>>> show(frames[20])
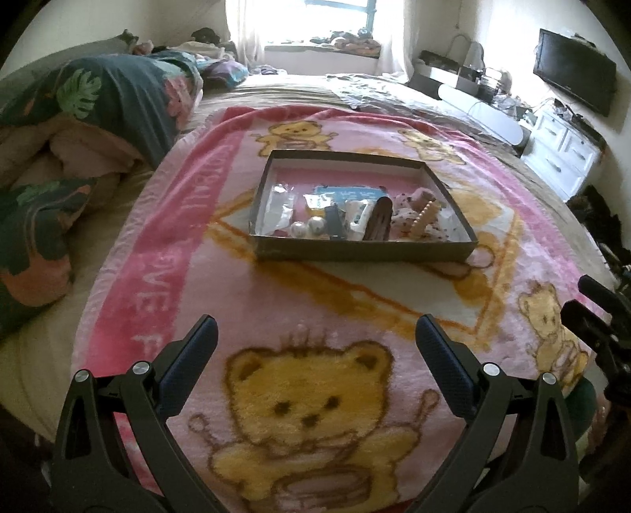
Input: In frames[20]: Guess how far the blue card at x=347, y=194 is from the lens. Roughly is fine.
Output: Approx. 38 centimetres.
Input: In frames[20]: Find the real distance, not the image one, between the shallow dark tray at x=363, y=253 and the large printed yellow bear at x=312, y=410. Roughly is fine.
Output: Approx. 18 centimetres.
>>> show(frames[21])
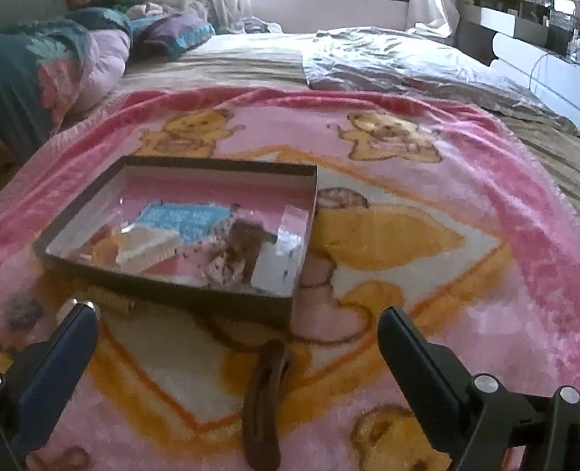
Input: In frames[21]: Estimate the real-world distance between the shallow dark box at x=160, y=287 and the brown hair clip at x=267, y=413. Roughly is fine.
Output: Approx. 15 centimetres.
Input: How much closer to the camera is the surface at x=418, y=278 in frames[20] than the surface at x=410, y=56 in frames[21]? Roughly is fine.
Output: 87 centimetres.
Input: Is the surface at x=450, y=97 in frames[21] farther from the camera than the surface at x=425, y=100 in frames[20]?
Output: No.
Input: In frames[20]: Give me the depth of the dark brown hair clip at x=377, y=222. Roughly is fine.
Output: Approx. 32 centimetres.
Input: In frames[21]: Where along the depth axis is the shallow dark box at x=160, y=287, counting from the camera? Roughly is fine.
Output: Approx. 30 centimetres.
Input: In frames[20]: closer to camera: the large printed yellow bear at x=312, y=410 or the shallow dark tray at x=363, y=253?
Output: The large printed yellow bear.
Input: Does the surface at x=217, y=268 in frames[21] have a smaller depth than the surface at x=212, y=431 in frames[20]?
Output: No.
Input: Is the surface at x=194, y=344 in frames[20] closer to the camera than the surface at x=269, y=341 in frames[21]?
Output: Yes.
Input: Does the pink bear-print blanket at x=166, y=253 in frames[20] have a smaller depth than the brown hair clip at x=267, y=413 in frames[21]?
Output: No.
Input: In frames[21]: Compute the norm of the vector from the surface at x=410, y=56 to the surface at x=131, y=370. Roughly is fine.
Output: Approx. 133 centimetres.
